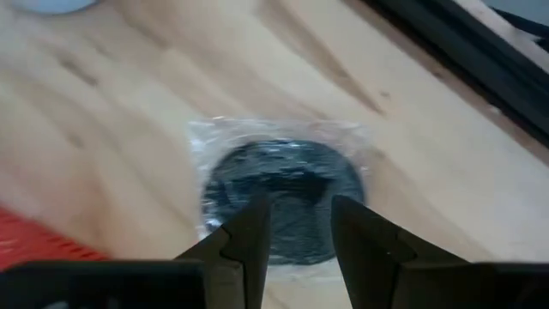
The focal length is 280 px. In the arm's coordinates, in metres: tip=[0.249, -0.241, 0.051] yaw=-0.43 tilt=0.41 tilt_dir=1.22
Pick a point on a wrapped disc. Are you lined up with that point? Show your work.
Wrapped disc: at (283, 199)
Where the gripper would land: (295, 191)
Error right in the picture: about -0.007 m
Error up in the picture: about -0.004 m
Picture right, in the arm's axes = (cos(yaw), sin(yaw)) = (cos(-0.43), sin(-0.43)) = (0.909, -0.417)
Picture up, in the arm's axes = (-sin(yaw), cos(yaw)) = (0.417, 0.909)
Move = error right * picture right + error up * picture up = -0.007 * (0.909, -0.417) + (-0.004) * (0.417, 0.909) = (-0.008, -0.001) m
Target = tip + move = (0.249, -0.241) + (-0.008, -0.001) = (0.241, -0.242) m
Length of the move = sqrt((-0.008)^2 + (-0.001)^2) = 0.008 m
Lined up (within 0.02 m)? 0.008 < 0.02, so yes
